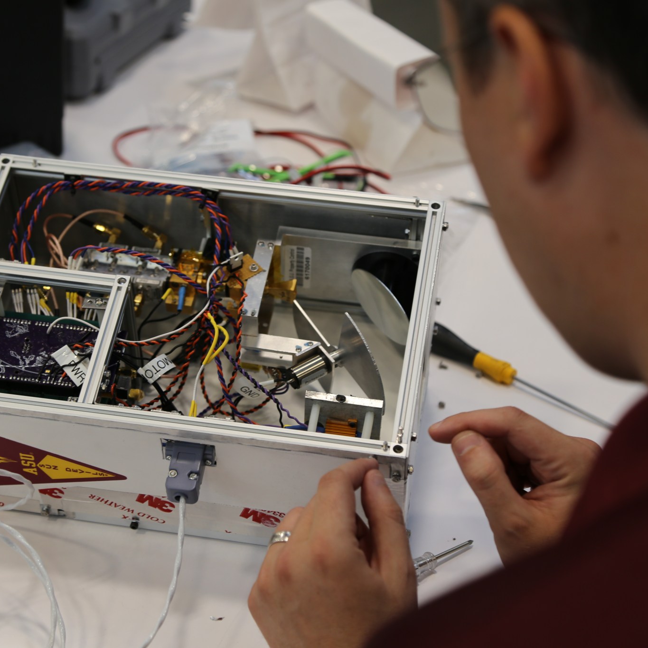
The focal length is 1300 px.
Estimate the distance from the camera to the metal instrument box at pixel (140, 439).
A: 173.1 cm
B: 68.1 cm
C: 108.6 cm
Answer:
B
Along the viewing direction, how far away is the wire bundle at pixel (117, 187)?
A: 165.2 cm
B: 77.1 cm
C: 354.1 cm
Answer:
B
